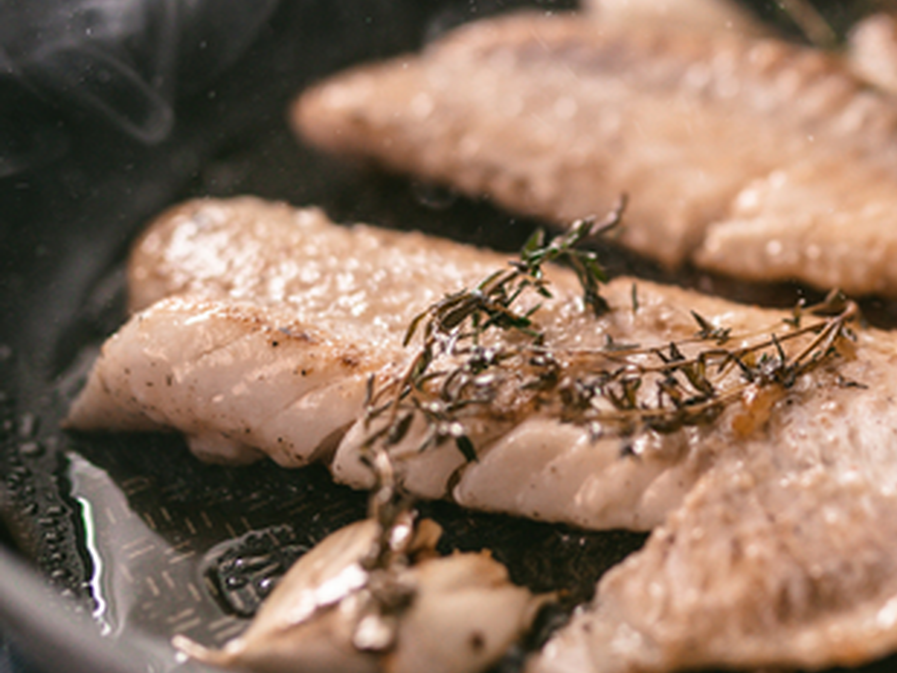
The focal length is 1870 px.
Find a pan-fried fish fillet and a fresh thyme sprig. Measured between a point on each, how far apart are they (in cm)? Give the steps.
Pan-fried fish fillet: at (724, 497), depth ~ 29.3 cm
Fresh thyme sprig: at (579, 378), depth ~ 31.1 cm
Offset in the image plane ~ 2.9 cm
Depth offset = 31.1 - 29.3 = 1.8 cm
Total distance = sqrt(offset in the image plane**2 + depth offset**2) = sqrt(2.9**2 + 1.8**2) = 3.4 cm
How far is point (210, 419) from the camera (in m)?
0.316
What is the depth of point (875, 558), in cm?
28.6
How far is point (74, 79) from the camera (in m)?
0.391
